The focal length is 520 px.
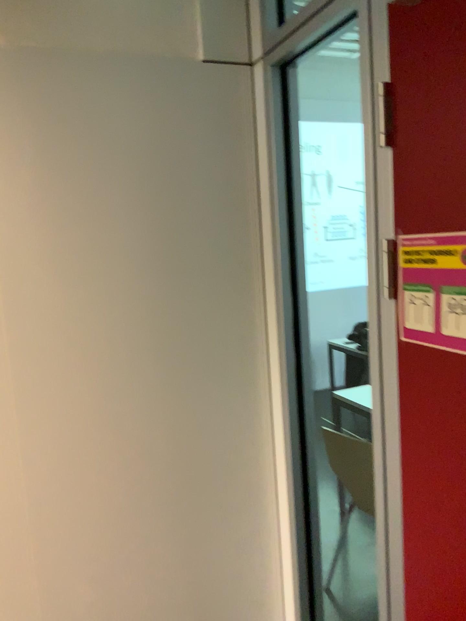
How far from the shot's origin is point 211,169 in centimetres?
149

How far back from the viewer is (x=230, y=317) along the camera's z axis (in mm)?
1556

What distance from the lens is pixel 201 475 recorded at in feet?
5.11

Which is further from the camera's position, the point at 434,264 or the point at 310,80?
the point at 310,80

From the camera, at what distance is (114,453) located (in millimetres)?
1449

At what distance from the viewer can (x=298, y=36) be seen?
129 centimetres

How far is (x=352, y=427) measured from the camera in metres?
1.70

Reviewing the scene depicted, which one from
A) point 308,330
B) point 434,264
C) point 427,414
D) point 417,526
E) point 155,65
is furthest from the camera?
point 308,330

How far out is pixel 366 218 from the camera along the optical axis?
1.10 m

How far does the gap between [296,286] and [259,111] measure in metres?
0.52

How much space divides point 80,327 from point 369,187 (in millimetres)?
820

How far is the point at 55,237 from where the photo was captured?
135 cm

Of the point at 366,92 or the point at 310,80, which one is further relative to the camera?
the point at 310,80

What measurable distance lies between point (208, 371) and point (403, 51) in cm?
97

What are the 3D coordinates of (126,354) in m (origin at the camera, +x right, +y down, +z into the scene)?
(-0.29, 0.14, 1.44)

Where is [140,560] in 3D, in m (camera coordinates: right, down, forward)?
(-0.27, 0.75, 1.50)

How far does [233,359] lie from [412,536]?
27.4 inches

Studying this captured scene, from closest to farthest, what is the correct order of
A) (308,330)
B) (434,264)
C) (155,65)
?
(434,264) < (155,65) < (308,330)

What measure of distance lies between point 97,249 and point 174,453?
0.63 meters

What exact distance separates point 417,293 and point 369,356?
0.22 m

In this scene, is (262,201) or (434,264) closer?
(434,264)

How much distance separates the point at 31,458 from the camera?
1.37 meters

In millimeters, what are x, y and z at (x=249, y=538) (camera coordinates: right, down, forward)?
(57, 747, 1643)
